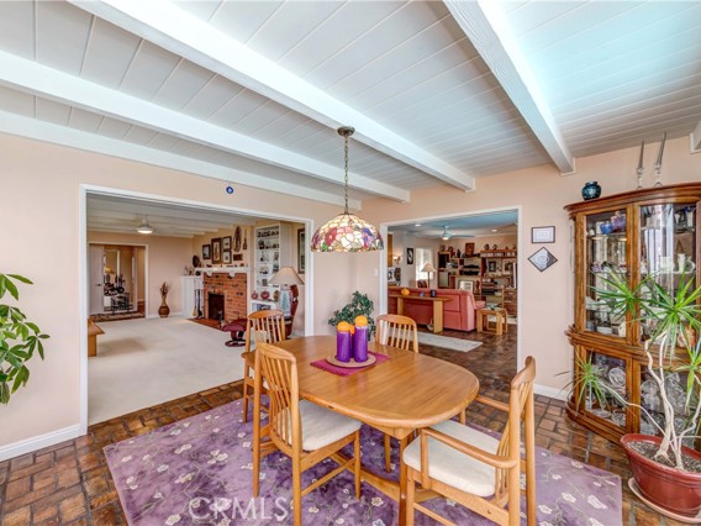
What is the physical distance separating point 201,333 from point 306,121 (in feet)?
16.9

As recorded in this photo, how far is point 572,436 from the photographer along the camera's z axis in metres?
2.57

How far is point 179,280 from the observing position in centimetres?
854

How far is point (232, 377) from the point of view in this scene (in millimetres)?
3709

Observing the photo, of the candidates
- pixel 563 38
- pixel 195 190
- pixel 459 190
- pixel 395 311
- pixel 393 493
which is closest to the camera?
pixel 563 38

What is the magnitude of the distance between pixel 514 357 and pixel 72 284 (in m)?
5.28

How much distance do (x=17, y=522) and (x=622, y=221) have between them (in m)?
4.43

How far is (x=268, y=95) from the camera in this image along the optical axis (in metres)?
1.71

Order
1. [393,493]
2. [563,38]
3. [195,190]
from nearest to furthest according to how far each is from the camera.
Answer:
1. [563,38]
2. [393,493]
3. [195,190]

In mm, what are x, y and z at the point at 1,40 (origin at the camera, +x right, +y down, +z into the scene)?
(-1708, -1089, 1439)

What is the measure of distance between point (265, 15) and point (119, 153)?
2053 millimetres

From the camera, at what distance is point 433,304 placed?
21.2 ft

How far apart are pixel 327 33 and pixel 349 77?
349mm

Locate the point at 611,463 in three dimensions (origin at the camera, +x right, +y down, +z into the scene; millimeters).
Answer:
(1783, 1377, 2223)

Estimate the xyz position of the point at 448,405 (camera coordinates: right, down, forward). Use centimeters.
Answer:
(46, 68, 150)

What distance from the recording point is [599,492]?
1.94 m

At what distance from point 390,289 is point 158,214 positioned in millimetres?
4937

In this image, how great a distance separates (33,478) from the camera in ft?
6.22

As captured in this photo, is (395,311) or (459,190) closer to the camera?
(459,190)

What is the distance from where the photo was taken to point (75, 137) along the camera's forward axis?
2358 mm

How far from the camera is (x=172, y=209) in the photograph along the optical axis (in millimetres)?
4936

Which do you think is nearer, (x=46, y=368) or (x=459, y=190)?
(x=46, y=368)

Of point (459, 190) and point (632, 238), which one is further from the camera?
point (459, 190)
